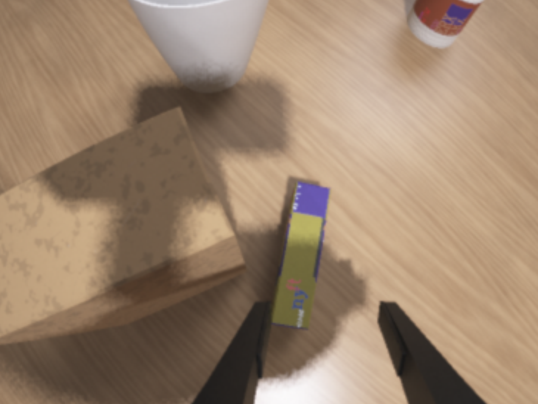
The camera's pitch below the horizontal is 75°.
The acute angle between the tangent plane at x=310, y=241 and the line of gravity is 90°.
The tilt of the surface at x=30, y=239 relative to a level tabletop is 0°.
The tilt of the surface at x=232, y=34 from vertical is 8°.
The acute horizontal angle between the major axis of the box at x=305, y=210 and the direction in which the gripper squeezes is 81°.
